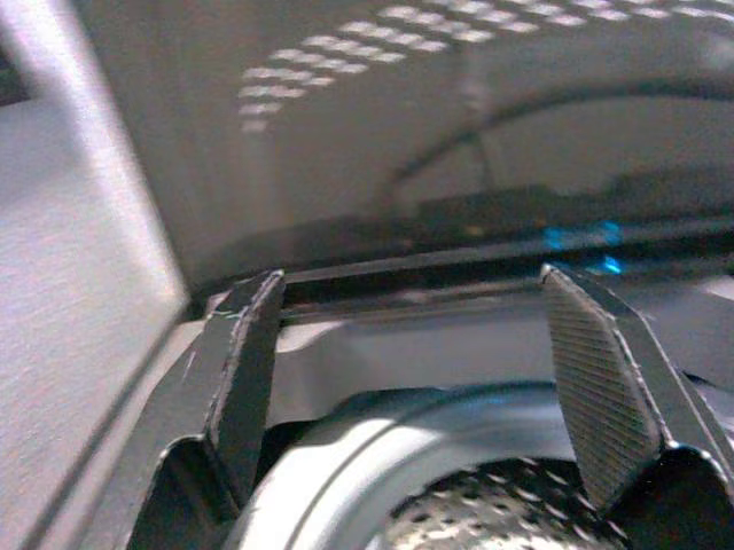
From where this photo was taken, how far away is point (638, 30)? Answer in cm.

23.4 cm

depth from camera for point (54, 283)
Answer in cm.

37.4 cm

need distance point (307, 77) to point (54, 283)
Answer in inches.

10.8 in

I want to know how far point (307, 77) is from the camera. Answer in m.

0.257 m

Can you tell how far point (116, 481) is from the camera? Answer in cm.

6.1 cm

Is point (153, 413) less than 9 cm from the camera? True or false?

true

